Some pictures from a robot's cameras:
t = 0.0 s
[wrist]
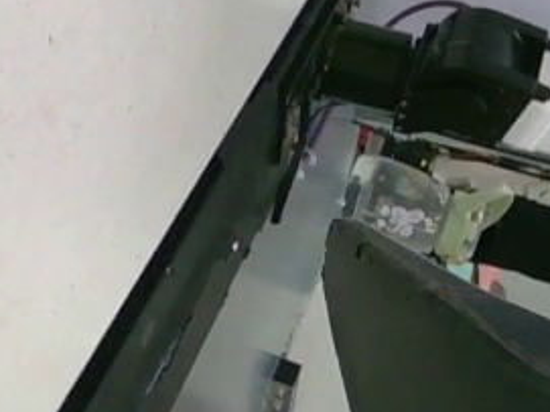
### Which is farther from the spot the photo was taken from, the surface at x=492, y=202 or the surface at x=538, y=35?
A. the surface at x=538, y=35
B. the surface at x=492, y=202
B

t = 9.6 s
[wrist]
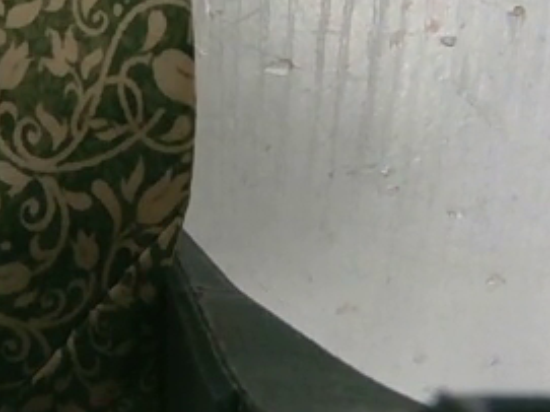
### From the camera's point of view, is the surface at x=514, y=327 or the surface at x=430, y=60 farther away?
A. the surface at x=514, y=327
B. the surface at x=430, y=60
A

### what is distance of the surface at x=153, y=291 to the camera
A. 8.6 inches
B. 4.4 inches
B

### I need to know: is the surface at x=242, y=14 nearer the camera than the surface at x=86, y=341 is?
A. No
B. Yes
A

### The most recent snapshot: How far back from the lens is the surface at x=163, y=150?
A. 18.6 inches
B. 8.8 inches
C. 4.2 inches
C

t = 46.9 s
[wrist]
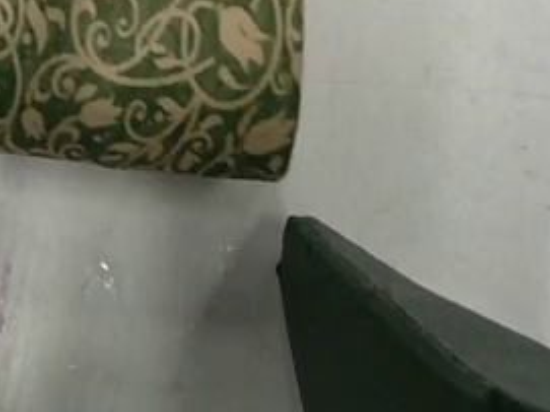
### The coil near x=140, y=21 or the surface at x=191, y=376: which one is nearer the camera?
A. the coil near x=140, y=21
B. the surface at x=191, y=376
A

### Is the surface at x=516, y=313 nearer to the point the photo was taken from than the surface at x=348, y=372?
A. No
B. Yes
A

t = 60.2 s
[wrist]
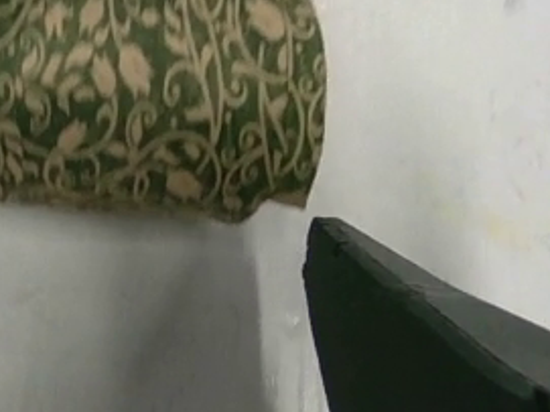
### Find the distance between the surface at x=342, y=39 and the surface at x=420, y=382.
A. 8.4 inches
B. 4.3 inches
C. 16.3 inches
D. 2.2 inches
B

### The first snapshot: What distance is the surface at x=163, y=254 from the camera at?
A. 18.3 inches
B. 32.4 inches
A

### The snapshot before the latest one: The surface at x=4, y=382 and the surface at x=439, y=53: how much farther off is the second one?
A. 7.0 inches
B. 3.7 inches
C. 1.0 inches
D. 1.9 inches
C

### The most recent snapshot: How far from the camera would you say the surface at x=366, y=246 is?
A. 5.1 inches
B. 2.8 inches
A

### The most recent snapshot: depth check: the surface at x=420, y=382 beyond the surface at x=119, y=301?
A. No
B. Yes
A

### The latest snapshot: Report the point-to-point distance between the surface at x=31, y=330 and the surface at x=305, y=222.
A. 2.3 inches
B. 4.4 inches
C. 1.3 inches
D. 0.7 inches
A

